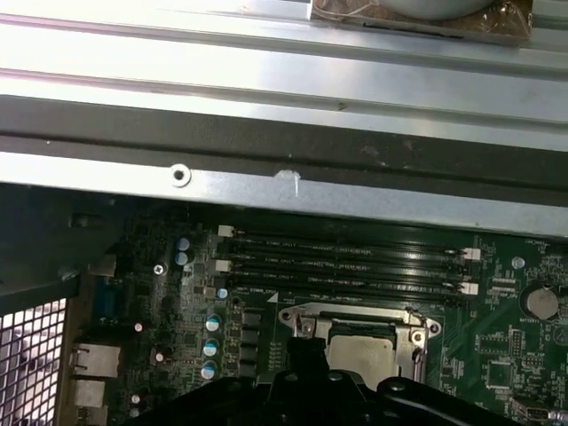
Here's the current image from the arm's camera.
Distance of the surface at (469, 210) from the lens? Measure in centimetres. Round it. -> 8 cm
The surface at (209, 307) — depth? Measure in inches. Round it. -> 9 in
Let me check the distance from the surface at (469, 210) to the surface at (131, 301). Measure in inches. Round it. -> 8 in
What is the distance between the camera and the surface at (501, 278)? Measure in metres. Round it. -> 0.22 m
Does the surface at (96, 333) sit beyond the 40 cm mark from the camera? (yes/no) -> No
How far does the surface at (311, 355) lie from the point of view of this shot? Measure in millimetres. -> 132 mm
